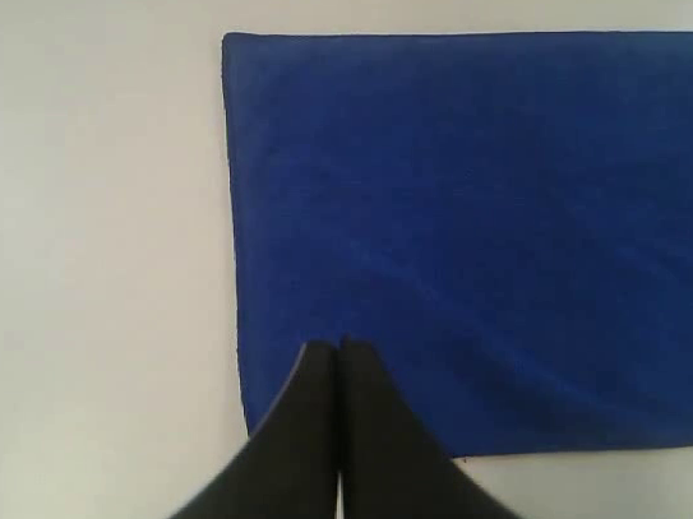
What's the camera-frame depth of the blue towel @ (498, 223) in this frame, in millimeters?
374 millimeters
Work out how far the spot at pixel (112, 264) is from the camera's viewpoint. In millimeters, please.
345 millimeters
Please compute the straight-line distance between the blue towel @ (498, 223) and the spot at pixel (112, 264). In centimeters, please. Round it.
22 centimeters
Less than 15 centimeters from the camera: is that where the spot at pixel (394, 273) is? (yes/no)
no
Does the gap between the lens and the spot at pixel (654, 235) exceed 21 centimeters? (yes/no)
yes
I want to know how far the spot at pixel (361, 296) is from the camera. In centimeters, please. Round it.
35 centimeters
